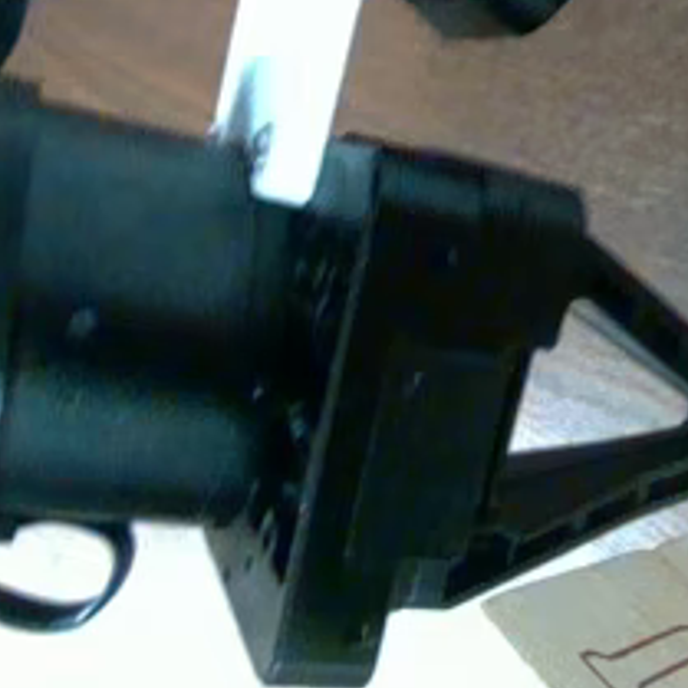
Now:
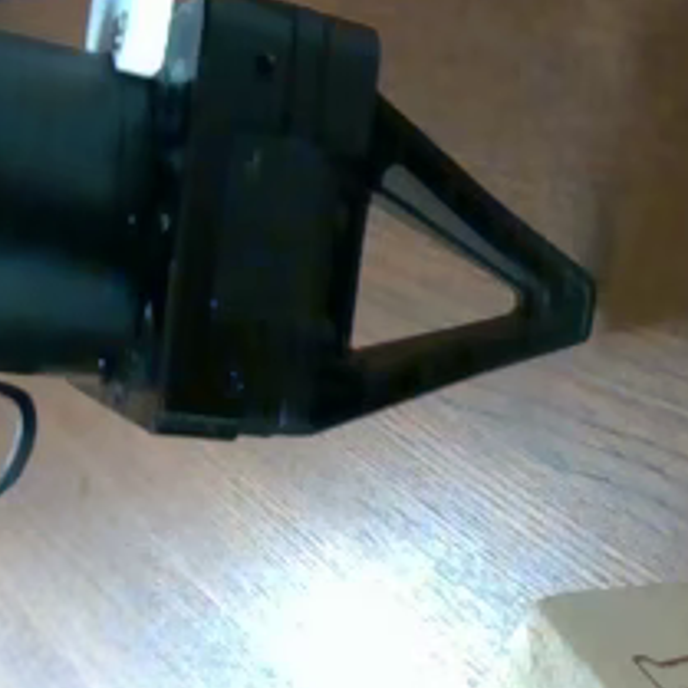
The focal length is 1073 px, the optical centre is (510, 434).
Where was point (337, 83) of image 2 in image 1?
moved
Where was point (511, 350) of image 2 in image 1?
moved
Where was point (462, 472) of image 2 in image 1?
hidden
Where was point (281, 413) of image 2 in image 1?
moved
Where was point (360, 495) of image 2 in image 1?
hidden
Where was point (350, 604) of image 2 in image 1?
hidden
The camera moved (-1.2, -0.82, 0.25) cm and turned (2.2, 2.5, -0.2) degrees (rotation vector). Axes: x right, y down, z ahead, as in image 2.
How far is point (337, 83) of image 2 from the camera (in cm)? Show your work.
Match in image 1: it moved, so can't triangulate
Estimated depth ≈ 16.2 cm
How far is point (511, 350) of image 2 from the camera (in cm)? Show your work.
Match in image 1: it moved, so can't triangulate
Estimated depth ≈ 22.8 cm
